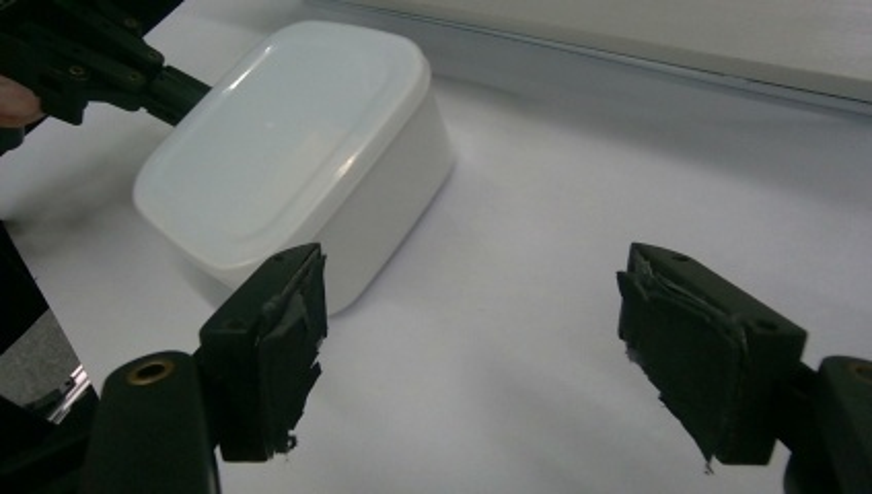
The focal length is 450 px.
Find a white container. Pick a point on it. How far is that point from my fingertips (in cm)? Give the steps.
Where the fingertips would meet: pixel (470, 272), depth ≈ 11.2 cm
White container: pixel (307, 157), depth ≈ 17.3 cm
Forward = object depth − fingertip depth = 17.3 − 11.2 = 6.1 cm
Right of the fingertips ≈ -5.8 cm
Down from the fingertips ≈ -4.1 cm
Distance = √(forward² + right² + down²) = √(6.1² + (-5.8)² + (-4.1)²) = 9.4 cm
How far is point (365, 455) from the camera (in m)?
0.17
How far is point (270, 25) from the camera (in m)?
0.37
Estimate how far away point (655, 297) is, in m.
0.09
